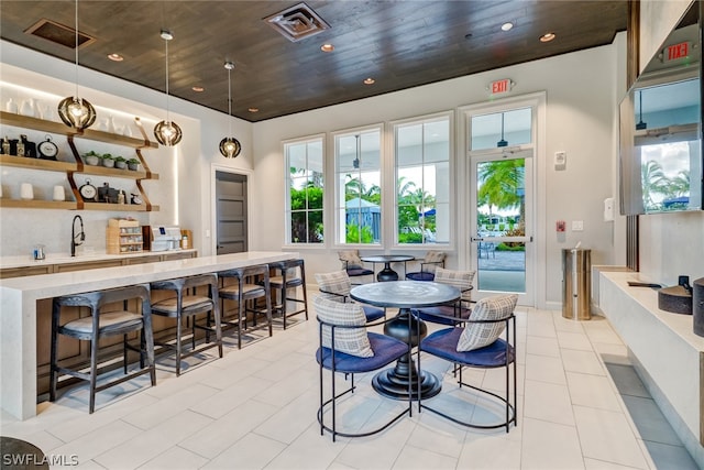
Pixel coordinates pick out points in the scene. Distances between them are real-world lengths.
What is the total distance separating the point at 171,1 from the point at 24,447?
4017mm

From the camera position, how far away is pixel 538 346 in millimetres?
3807

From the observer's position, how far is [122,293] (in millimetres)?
2863

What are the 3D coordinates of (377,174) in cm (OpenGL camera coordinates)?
(47, 110, -652)

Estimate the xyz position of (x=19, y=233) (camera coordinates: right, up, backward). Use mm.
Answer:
(-4389, 15, -4734)

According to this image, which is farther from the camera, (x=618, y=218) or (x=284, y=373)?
(x=618, y=218)

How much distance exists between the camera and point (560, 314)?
4.99 meters

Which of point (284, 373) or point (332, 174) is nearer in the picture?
point (284, 373)

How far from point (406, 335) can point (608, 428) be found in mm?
1409

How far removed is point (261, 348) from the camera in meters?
3.89

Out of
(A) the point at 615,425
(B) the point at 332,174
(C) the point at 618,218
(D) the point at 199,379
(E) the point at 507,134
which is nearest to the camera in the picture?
(A) the point at 615,425

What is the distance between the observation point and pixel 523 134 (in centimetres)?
537

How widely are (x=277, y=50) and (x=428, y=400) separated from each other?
14.5 feet

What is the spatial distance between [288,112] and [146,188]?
3033mm

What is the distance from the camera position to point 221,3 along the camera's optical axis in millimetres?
3662

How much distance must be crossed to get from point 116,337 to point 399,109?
17.2 ft

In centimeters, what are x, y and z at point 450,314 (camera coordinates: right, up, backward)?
(90, -72, -328)

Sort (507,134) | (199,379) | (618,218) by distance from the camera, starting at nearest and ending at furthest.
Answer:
(199,379) → (618,218) → (507,134)

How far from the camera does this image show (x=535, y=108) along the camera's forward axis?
5.21m

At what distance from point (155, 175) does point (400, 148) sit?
4288 millimetres

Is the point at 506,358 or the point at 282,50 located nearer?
the point at 506,358

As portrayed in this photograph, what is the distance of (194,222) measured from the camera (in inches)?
262

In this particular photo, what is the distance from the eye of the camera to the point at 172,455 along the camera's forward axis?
209cm
